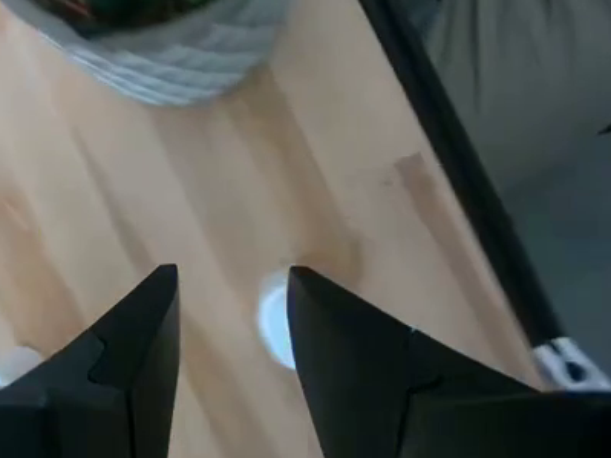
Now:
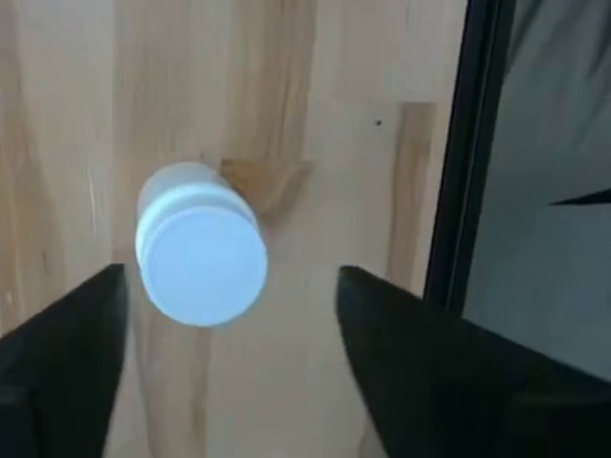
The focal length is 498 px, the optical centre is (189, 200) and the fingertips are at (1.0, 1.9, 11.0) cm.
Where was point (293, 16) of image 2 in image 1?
[294, 154]
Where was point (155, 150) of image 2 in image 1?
[253, 274]
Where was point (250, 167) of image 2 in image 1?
[317, 256]
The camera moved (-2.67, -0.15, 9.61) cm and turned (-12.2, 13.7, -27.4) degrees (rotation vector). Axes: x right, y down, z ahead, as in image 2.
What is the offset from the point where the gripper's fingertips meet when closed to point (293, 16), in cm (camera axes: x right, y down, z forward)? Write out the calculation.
Same point in image 1: (294, 154)
Lens distortion: small
With the camera's turn undone = (294, 154) rotated by (12.2, -13.7, 27.4) degrees = (214, 76)
Shift in x = 214 − 293 = -79 px
Pixels from centre = 214 − 189 = 25 px
Depth = (focal length × move right − pixels from centre × move ahead) / shift = (498 × (-2.67) − 25 × 9.61) / (-79) = (-1329.66 − 240.25) / (-79) = -1569.91 / (-79) = 19.9 cm
Right of the camera = (x − centre x) × depth / focal length = (293 − 189) × 19.9 / 498 = 4.2 cm
Down from the camera = (y − centre y) × depth / focal length = (16 − 200) × 19.9 / 498 = -7.4 cm
From the fingertips = (right, down, depth) − fingertips = (4.2, -7.4, 19.9) − (1.0, 1.9, 11.0) = (3.2, -9.3, 8.9) cm
Is that point where the fingertips would close? no
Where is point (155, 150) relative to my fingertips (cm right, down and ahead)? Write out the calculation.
Same point in image 1: (253, 274)
Lens distortion: small
With the camera's turn undone = (253, 274) rotated by (12.2, -13.7, 27.4) degrees = (121, 164)
Shift in x = 121 − 155 = -34 px
Pixels from centre = 121 − 189 = -68 px
Depth = (focal length × move right − pixels from centre × move ahead) / shift = (498 × (-2.67) − (-68) × 9.61) / (-34) = (-1329.66 − (-653.48)) / (-34) = -676.18 / (-34) = 19.9 cm
Right of the camera = (x − centre x) × depth / focal length = (155 − 189) × 19.9 / 498 = -1.4 cm
Down from the camera = (y − centre y) × depth / focal length = (150 − 200) × 19.9 / 498 = -2.0 cm
From the fingertips = (right, down, depth) − fingertips = (-1.4, -2.0, 19.9) − (1.0, 1.9, 11.0) = (-2.4, -3.9, 8.9) cm
Is that point where the fingertips would close? no
